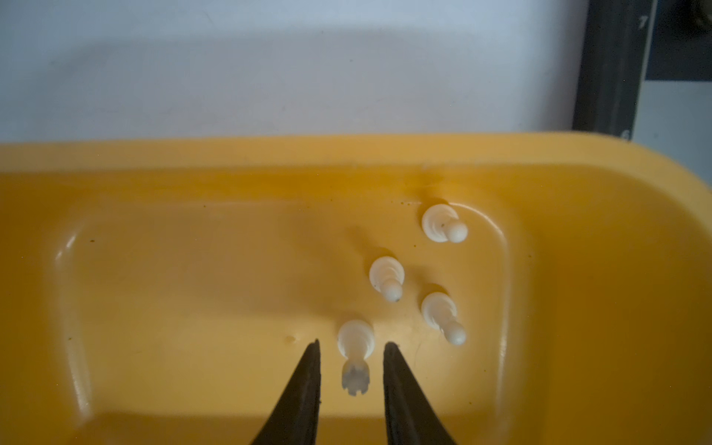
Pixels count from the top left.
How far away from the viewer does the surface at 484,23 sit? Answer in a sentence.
The estimated depth of the surface at 484,23 from the camera is 4.1 inches.
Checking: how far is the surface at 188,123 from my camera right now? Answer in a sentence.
In camera coordinates, the surface at 188,123 has a depth of 4.4 inches.
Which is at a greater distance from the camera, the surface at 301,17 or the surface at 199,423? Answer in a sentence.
Between the surface at 301,17 and the surface at 199,423, the one lying at greater depth is the surface at 199,423.
